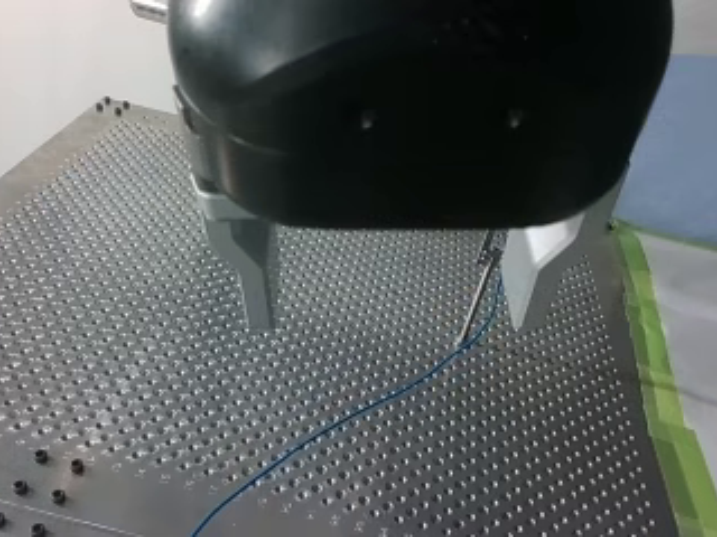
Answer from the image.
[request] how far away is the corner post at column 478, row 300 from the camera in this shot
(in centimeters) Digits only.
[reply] 72.3
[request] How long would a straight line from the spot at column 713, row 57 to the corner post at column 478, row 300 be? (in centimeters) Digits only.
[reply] 97.9
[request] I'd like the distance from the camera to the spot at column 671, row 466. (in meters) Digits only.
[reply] 0.656
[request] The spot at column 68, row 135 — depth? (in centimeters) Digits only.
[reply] 96.3
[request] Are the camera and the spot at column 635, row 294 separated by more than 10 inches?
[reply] Yep
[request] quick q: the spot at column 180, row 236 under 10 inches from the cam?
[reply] Nope
